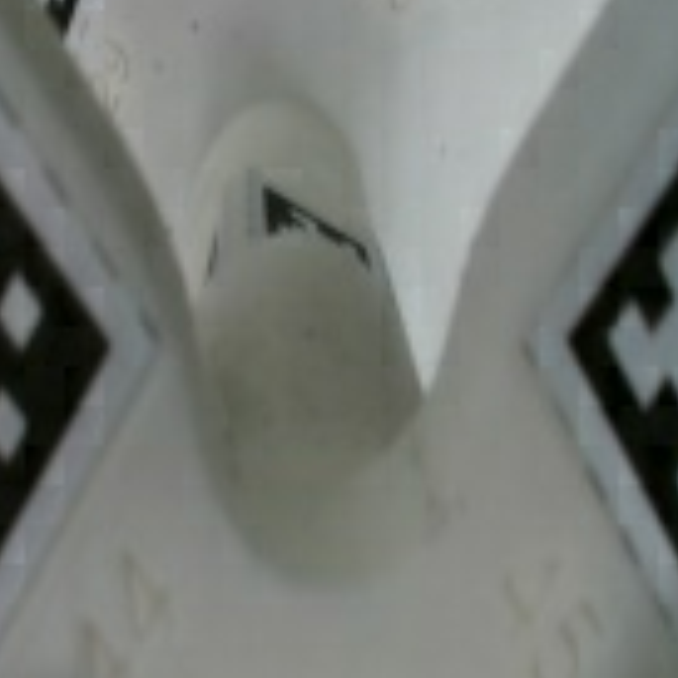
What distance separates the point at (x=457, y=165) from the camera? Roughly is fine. 18 cm
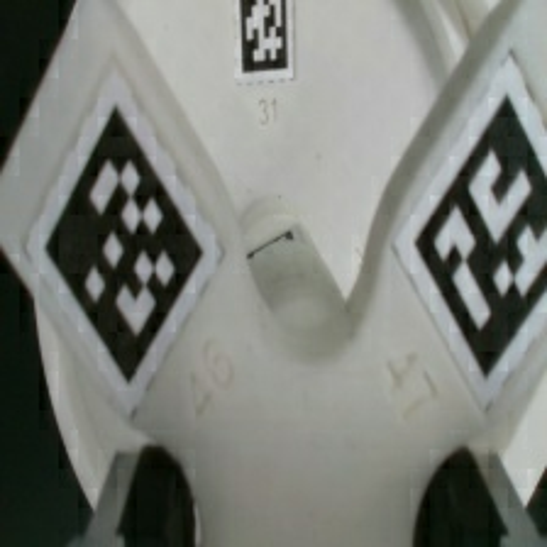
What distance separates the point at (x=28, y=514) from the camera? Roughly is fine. 19 cm
